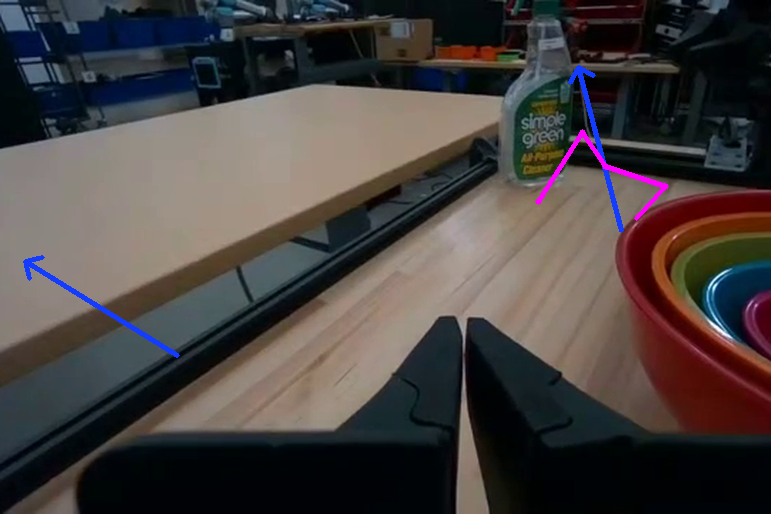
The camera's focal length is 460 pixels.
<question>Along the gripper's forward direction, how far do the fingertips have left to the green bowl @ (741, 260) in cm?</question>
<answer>19.9 cm.</answer>
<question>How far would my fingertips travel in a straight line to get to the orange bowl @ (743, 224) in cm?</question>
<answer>29.8 cm.</answer>
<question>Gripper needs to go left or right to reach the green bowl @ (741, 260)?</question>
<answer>Right.</answer>
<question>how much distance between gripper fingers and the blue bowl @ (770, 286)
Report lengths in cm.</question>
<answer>28.3 cm.</answer>
